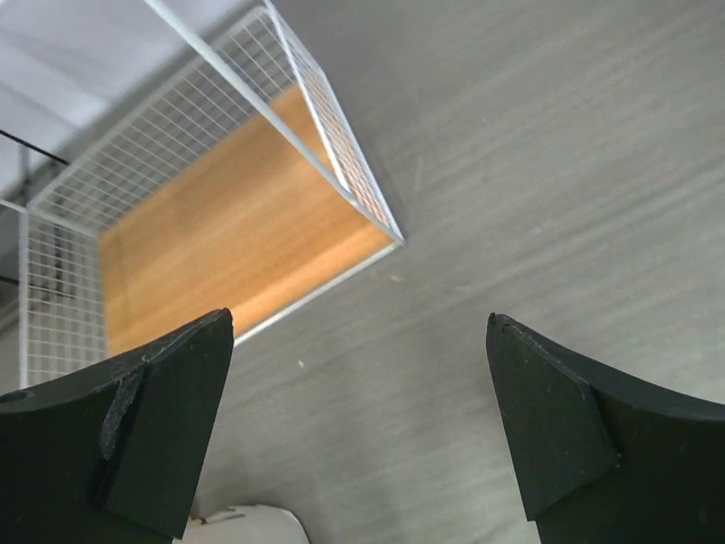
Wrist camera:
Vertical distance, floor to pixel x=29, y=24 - 86 mm.
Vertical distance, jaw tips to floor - 150 mm.
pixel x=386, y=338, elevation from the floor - 0 mm.
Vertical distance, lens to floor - 284 mm.
